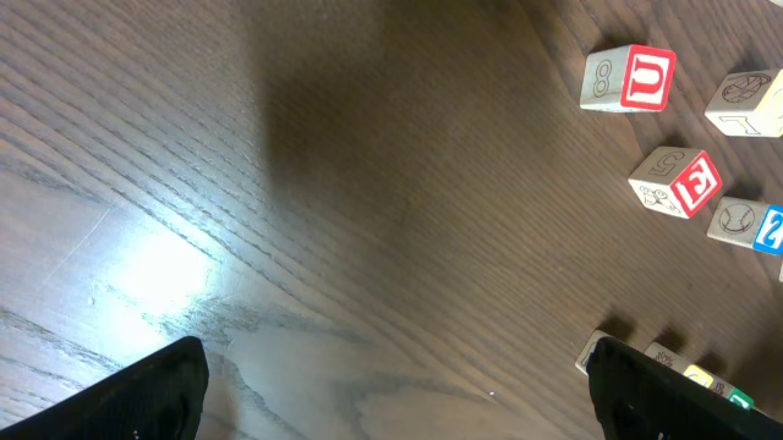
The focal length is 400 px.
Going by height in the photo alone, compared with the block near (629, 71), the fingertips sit lower.
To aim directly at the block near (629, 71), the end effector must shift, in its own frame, up.
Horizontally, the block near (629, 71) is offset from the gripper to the right.
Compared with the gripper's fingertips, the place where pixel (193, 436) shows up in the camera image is lower.
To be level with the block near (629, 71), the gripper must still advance 0.14 meters.
